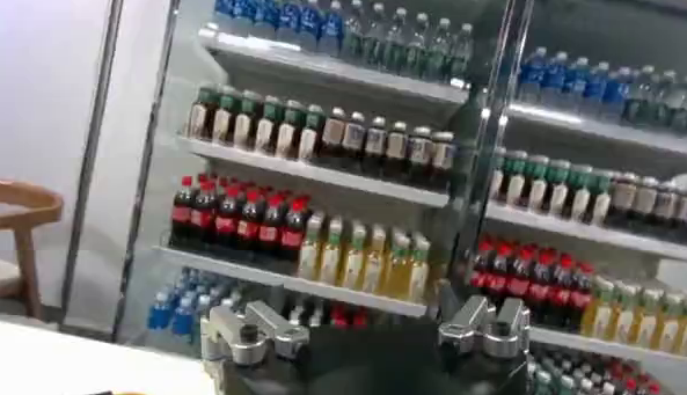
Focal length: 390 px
the spot at pixel (x=549, y=154) or the spot at pixel (x=231, y=153) in front: the spot at pixel (x=231, y=153)
the spot at pixel (x=185, y=229) distance from lens: 1.27 m
nearer the camera, the spot at pixel (x=606, y=324) or the spot at pixel (x=382, y=107): the spot at pixel (x=606, y=324)
true distance the spot at pixel (x=549, y=154) to the spot at pixel (x=382, y=107): 0.67 m
depth reading for the spot at pixel (x=353, y=108): 1.54 m
the spot at pixel (x=163, y=284) depth: 1.36 m
